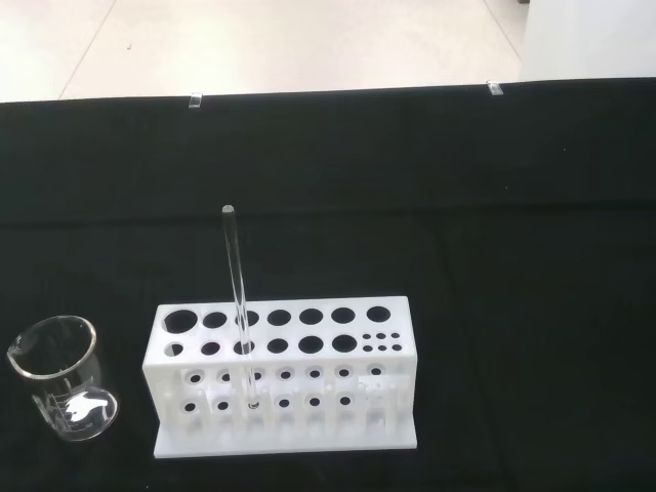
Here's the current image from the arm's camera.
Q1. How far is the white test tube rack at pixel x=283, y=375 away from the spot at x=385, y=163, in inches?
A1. It comes to 17.2 in.

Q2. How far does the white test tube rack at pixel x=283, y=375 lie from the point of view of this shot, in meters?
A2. 0.550 m from the camera.

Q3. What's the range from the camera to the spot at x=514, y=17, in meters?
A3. The camera is 2.828 m from the spot at x=514, y=17.

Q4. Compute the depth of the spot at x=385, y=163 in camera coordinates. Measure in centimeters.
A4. Looks like 89.9 cm.

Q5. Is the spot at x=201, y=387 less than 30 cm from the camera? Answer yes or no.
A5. No

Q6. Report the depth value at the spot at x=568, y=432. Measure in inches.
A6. The camera is 22.2 in from the spot at x=568, y=432.

